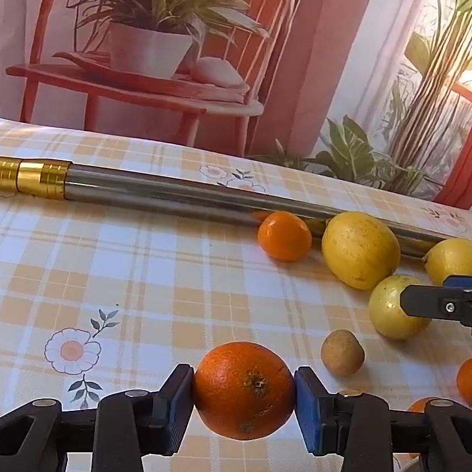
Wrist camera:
Operator: Quick check: width of the yellow citrus fruit at pixel <360, 248>?
A. 6 centimetres
B. 3 centimetres
C. 12 centimetres
Robot: A
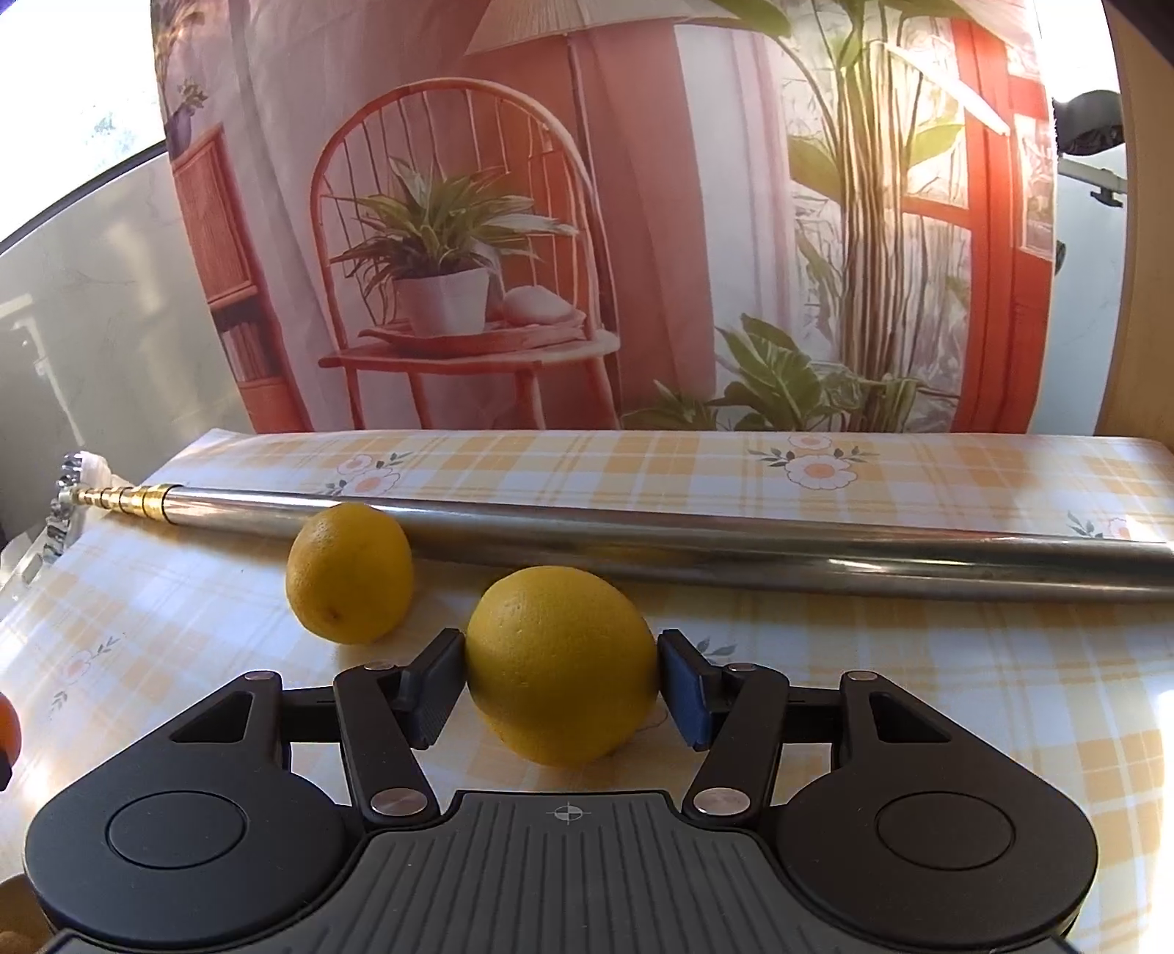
Operator: Quick check: width of the big lemon at pixel <560, 654>?
A. 14 centimetres
B. 8 centimetres
C. 4 centimetres
Robot: C
